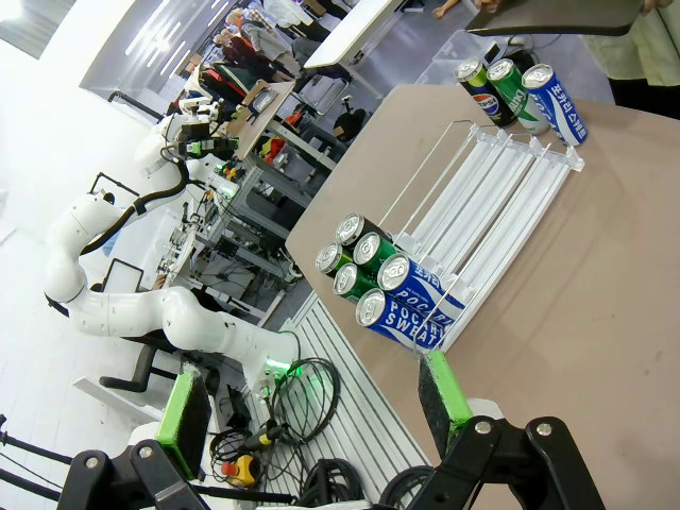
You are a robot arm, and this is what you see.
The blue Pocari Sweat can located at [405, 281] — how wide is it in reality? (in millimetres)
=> 51 mm
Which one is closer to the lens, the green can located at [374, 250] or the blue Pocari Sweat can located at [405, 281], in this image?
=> the blue Pocari Sweat can
